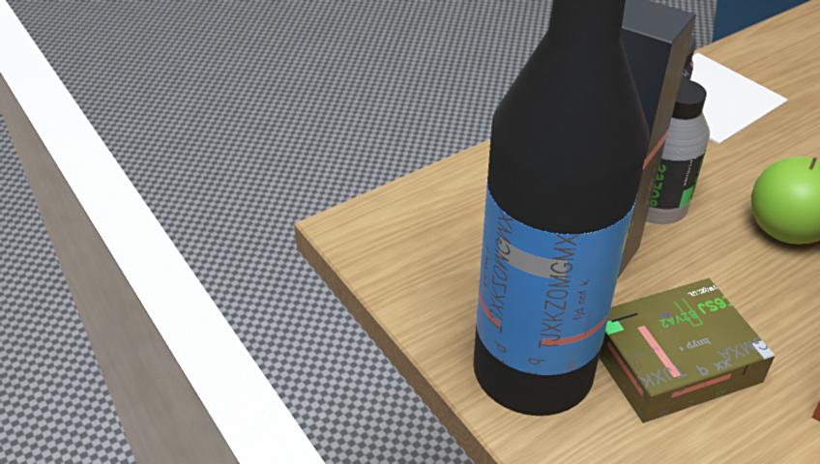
The picture puts point (672, 353) at a depth of 53.4 cm.
The distance between the lens and the box @ (681, 350) is 53.6 cm.
For point (254, 182) versus point (683, 311), closer to the camera is point (683, 311).
The real-world distance between the box @ (681, 350) and point (155, 364) is approximately 32.5 cm.
Looking through the camera, point (770, 198) is about 61.6 cm away.
The camera sees point (17, 13) at a depth of 271.6 cm.
Of point (155, 364) and point (542, 300), the one sitting further away is point (542, 300).
Between point (17, 13) and point (683, 311), the distance is 264.8 cm.
